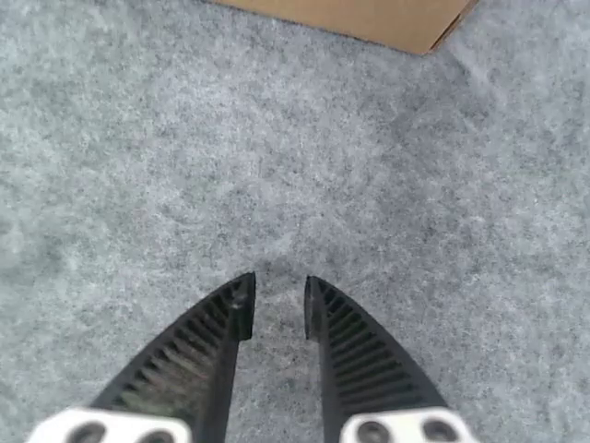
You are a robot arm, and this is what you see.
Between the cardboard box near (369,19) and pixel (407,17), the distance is 1.3 cm.
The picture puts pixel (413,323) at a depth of 14.6 cm.
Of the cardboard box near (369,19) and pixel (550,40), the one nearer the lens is the cardboard box near (369,19).
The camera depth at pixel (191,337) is 9.7 cm.
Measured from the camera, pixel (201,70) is 14.8 cm away.
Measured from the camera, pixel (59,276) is 13.0 cm away.
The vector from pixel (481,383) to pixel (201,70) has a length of 14.8 cm.
